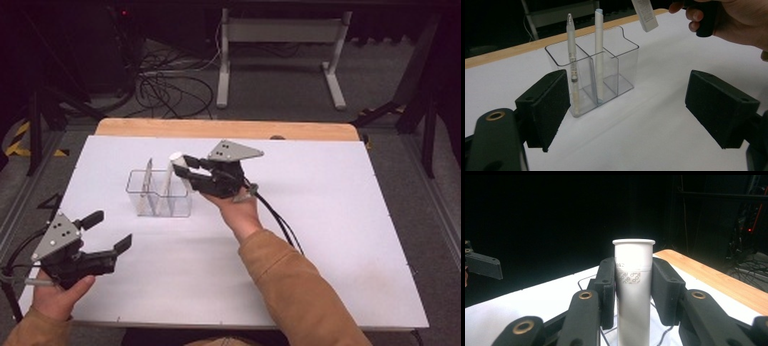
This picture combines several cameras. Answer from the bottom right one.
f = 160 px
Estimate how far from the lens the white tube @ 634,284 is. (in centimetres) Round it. Around 9 centimetres
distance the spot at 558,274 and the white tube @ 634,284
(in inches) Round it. Around 36 inches
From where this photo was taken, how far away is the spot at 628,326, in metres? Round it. Around 0.09 metres
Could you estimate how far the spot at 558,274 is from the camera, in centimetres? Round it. Around 92 centimetres
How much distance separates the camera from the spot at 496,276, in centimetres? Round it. Around 19 centimetres
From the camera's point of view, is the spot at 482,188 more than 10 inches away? Yes
